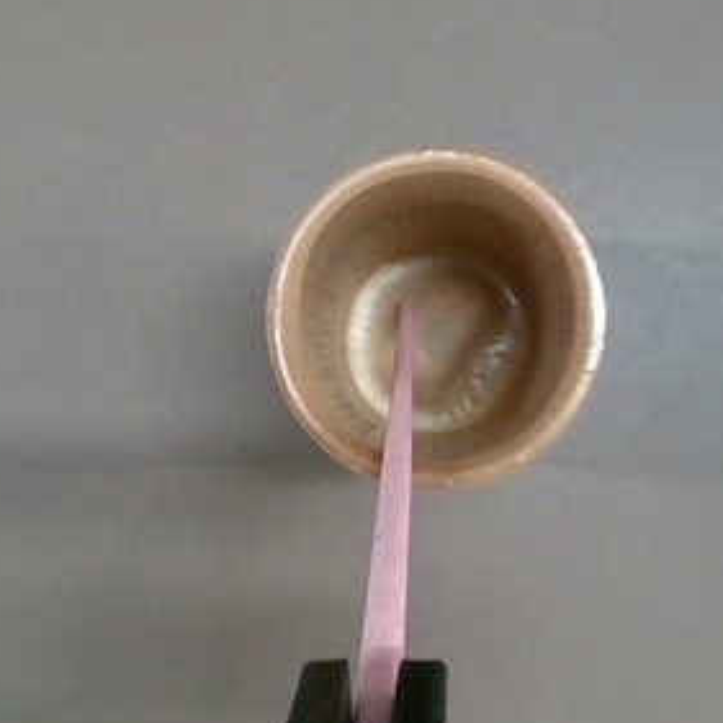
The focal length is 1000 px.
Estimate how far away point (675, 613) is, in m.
0.35
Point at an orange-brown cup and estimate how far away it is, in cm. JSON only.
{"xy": [451, 232], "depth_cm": 27.5}
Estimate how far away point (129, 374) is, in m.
0.36
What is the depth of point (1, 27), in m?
0.36
